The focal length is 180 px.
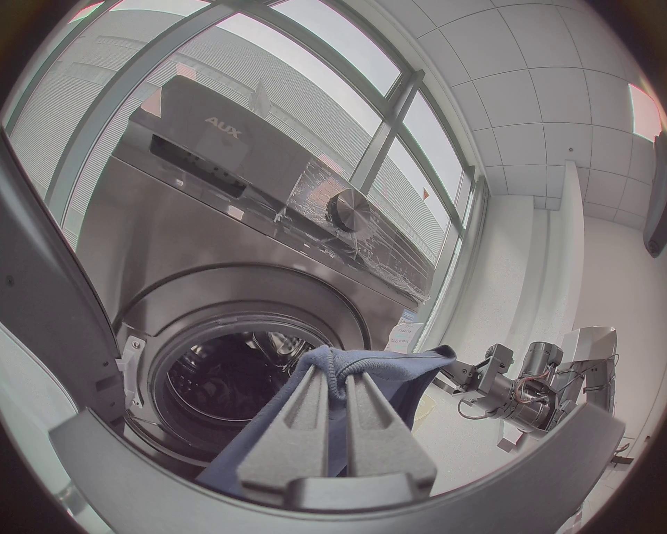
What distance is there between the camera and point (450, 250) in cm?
195.7

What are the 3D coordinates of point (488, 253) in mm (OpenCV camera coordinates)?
(2077, -175, 1953)

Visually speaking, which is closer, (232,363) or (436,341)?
(232,363)

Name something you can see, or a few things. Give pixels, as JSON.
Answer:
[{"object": "shirt", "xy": [396, 367]}]

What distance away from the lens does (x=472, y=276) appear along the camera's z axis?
2.023 metres

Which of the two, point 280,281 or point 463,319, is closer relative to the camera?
point 280,281

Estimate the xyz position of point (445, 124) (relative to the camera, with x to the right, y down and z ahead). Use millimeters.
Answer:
(1255, -1586, 1480)

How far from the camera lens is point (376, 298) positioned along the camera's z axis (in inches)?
11.96

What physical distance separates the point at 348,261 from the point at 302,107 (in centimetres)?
116.4

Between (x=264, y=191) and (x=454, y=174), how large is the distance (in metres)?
2.536

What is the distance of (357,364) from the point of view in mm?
67

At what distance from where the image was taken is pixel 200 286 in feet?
0.567

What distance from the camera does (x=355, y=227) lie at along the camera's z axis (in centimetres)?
24.0

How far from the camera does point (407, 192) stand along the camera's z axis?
4.657 feet

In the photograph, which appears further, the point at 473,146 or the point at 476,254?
the point at 476,254

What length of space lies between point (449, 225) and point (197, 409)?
2519mm

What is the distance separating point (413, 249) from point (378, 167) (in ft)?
3.124

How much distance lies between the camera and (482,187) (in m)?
1.921
